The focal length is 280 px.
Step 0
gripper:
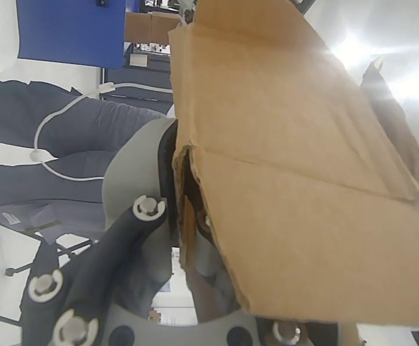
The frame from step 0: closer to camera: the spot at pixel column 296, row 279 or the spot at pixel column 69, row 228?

The spot at pixel column 296, row 279.

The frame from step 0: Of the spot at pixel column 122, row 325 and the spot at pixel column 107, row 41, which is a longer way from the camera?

The spot at pixel column 107, row 41.

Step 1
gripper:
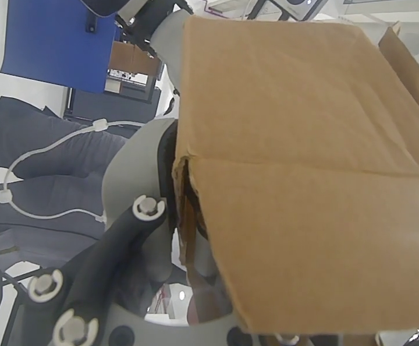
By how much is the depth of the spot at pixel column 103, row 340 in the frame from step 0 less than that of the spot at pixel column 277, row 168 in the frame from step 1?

2.2 cm.

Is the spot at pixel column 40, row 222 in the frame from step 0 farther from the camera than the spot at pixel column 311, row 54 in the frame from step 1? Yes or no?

Yes.

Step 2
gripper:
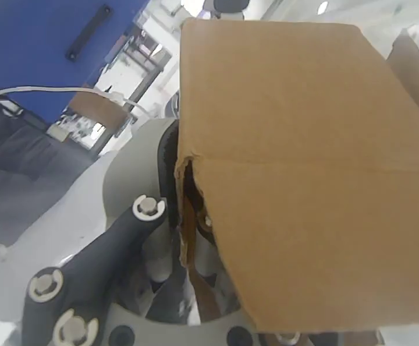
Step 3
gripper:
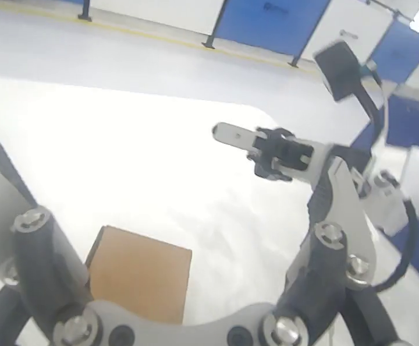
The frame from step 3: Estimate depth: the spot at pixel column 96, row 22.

272.9 cm.

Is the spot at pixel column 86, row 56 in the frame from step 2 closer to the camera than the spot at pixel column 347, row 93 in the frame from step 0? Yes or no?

No.

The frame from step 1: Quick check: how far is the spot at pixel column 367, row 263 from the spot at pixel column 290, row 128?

4.3 cm.

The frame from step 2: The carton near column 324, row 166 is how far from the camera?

8.7 cm.

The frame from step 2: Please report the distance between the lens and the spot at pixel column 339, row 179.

8.6 cm.

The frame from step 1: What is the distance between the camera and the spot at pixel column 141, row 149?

10.8 cm.

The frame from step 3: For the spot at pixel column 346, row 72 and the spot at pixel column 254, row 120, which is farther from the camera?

The spot at pixel column 254, row 120.

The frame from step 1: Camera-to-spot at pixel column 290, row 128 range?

9.2 cm.

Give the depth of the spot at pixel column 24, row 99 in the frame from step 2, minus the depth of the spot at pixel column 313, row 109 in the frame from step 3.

-245.8 cm.

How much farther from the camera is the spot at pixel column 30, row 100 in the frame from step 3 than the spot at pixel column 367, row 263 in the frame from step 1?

37.1 cm.

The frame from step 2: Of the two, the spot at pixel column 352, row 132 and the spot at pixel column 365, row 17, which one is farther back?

The spot at pixel column 365, row 17.

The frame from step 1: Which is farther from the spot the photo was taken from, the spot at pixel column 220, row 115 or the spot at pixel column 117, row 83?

The spot at pixel column 117, row 83.

